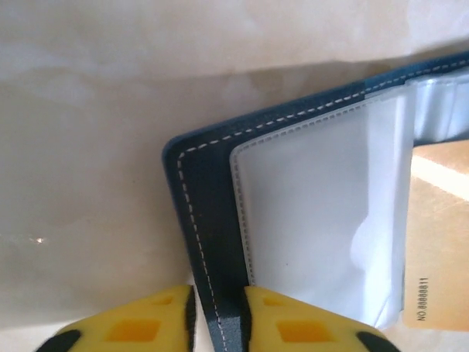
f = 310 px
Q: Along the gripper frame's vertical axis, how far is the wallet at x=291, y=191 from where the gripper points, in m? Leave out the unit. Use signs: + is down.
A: -0.031
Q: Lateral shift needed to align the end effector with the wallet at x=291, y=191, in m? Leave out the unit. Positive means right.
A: 0.022
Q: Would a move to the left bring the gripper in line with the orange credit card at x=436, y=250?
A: no
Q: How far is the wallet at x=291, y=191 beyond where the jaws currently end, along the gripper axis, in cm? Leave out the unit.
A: 1.3
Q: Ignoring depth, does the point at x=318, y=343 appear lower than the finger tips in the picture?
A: yes
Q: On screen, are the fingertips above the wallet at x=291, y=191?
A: no
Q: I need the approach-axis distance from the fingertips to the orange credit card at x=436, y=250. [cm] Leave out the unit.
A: 2.2
